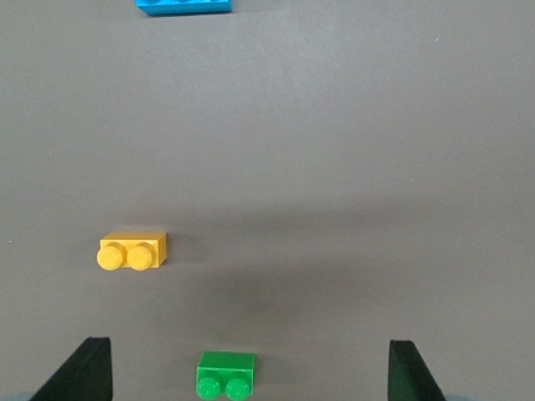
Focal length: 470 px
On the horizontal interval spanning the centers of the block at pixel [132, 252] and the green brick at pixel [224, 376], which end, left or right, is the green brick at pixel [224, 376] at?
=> Right.
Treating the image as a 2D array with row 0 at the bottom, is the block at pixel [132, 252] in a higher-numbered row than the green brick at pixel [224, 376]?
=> Yes.
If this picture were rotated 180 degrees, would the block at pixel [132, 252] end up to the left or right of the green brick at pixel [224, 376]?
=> Right.
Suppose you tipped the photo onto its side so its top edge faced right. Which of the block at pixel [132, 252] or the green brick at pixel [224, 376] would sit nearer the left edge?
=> The green brick.
